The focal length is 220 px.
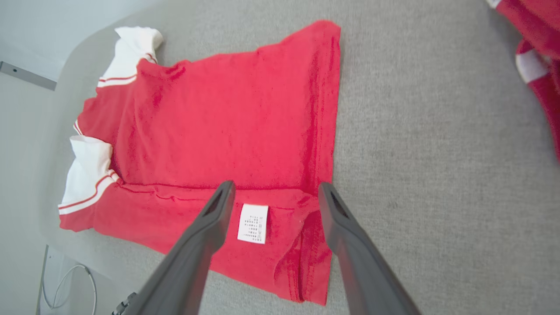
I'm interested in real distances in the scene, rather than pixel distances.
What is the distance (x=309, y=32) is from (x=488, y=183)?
17.7 centimetres

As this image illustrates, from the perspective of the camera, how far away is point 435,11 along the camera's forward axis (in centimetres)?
17.1

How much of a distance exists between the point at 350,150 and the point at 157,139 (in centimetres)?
21.8

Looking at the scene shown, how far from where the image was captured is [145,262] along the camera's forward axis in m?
0.247

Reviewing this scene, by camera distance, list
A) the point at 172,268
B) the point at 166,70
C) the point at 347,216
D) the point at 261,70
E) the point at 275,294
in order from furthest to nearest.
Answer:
the point at 166,70, the point at 261,70, the point at 275,294, the point at 347,216, the point at 172,268

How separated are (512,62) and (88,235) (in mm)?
510

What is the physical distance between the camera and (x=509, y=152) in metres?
0.140

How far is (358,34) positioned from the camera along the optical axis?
0.627 feet

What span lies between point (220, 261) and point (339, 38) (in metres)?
0.232

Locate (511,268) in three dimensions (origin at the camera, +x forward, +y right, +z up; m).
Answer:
(0.132, 0.150, -0.073)

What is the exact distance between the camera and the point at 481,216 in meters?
0.141

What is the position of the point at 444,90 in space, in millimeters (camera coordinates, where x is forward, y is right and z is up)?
(159, 123, 50)

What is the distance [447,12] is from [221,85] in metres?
0.210

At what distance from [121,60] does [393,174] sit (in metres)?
0.379

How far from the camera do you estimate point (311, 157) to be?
0.185 meters

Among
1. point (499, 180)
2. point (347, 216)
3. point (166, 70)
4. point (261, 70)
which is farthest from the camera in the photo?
point (166, 70)

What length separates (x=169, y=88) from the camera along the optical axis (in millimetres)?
260

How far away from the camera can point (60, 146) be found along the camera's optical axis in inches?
14.69

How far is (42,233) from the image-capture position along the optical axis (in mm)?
374

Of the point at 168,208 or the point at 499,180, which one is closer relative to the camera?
the point at 499,180

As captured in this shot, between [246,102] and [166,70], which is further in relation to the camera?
[166,70]

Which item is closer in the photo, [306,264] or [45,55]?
[306,264]

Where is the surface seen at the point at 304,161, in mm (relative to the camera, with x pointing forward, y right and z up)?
(182, 20, -4)
